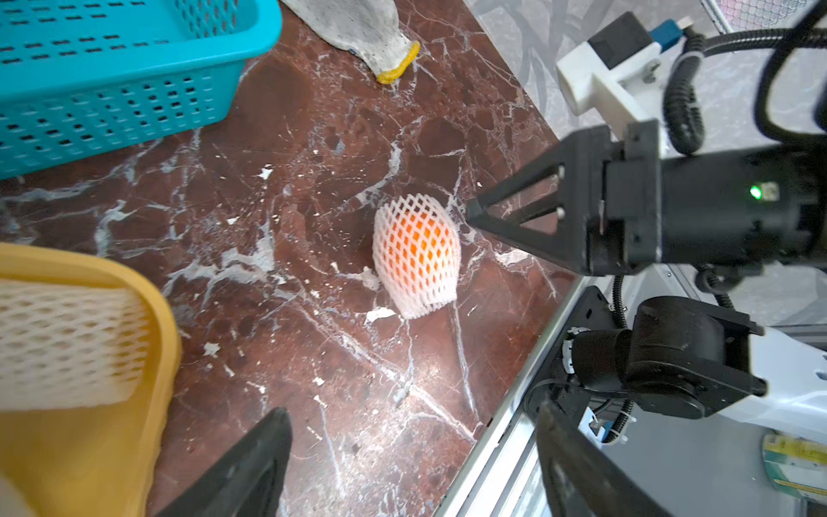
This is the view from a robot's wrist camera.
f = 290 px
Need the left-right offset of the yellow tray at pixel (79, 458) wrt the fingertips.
19.6 centimetres to the left.
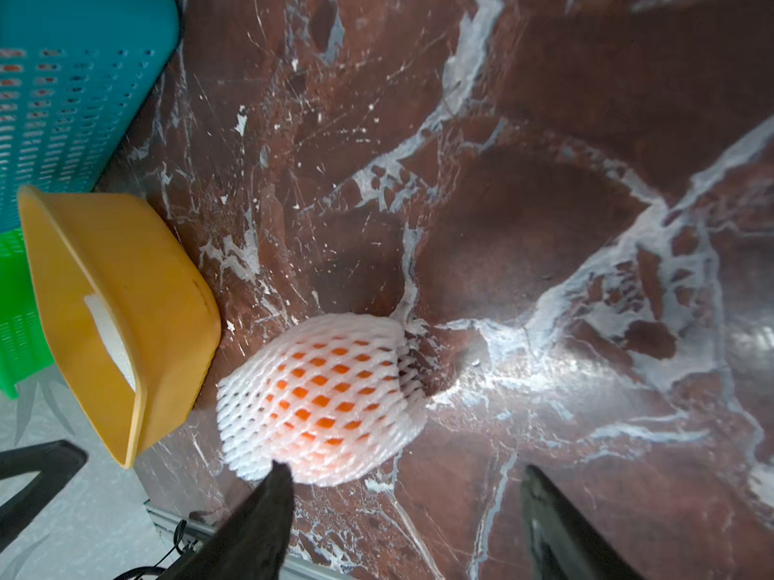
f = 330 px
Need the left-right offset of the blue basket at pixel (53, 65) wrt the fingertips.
16.6 centimetres to the left.
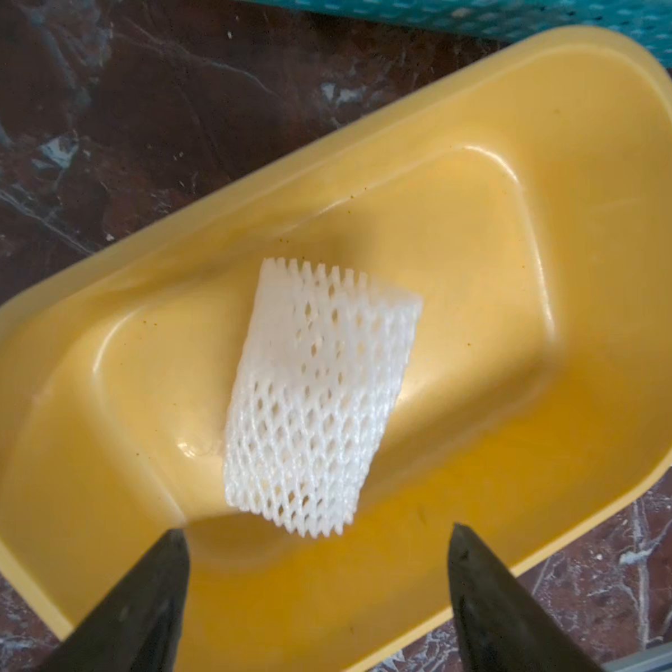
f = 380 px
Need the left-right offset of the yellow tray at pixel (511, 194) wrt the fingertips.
9.3 centimetres to the right.
